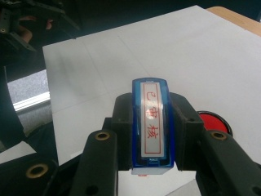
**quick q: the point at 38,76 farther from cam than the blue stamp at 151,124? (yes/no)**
yes

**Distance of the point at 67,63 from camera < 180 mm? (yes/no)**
no

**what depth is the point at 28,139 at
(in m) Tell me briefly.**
The z-distance from the camera to the point at 28,139 is 0.402 m.

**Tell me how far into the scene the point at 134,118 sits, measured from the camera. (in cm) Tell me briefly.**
From where the picture was taken, the point at 134,118 is about 8.8 cm away.

